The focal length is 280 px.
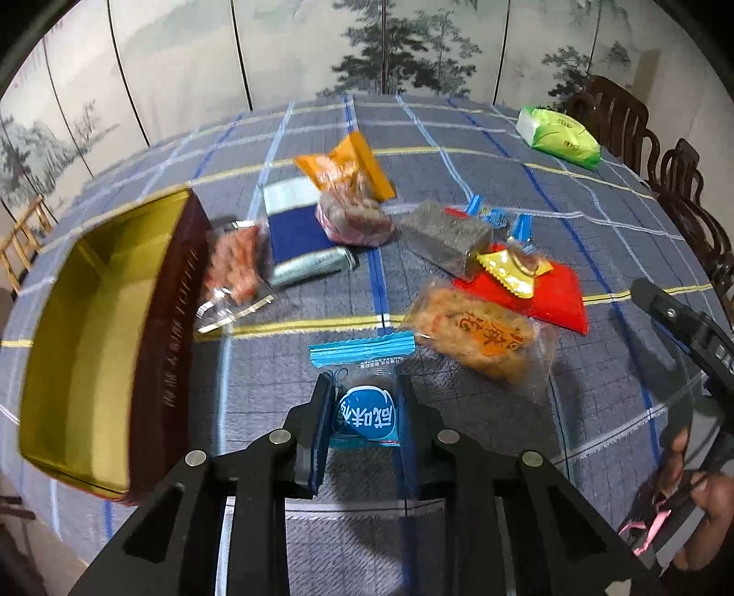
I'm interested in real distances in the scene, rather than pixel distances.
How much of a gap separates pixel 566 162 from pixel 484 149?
0.161 metres

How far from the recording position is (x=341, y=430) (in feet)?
0.323

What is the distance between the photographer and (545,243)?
0.213 m

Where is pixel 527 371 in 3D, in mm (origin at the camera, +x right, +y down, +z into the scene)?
(102, 37, 154)

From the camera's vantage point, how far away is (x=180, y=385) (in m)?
0.141

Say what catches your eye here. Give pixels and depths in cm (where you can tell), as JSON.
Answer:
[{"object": "pink cake", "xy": [356, 218], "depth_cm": 17.7}, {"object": "small blue snack packet", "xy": [363, 385], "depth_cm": 10.5}, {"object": "open gold-lined tin", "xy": [92, 330]}, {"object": "red packet", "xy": [546, 300], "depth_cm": 16.5}, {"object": "yellow candy", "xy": [512, 271], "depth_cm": 15.5}, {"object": "golden cracker packet", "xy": [477, 335], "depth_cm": 14.9}]

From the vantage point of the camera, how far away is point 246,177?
0.275m

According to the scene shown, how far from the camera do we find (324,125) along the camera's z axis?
0.348m

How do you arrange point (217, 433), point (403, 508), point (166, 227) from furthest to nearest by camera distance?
point (166, 227)
point (217, 433)
point (403, 508)

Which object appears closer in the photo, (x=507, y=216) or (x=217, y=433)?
(x=217, y=433)

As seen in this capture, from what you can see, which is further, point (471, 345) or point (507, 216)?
point (507, 216)

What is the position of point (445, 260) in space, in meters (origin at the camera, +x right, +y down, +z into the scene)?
(0.052, -0.034, 0.178)

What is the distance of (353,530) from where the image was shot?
111 millimetres

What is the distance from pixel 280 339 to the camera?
0.169 meters

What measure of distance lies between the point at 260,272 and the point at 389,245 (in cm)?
9.7

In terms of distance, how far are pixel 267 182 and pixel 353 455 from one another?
268 millimetres

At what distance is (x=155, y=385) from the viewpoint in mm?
117
